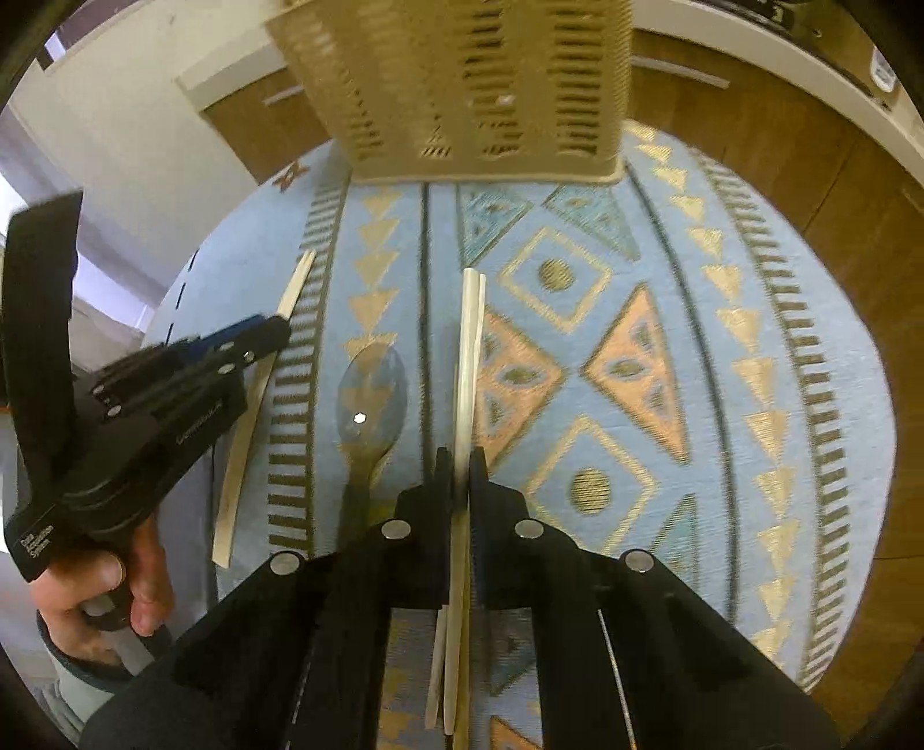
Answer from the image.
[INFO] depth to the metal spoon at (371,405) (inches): 6.5
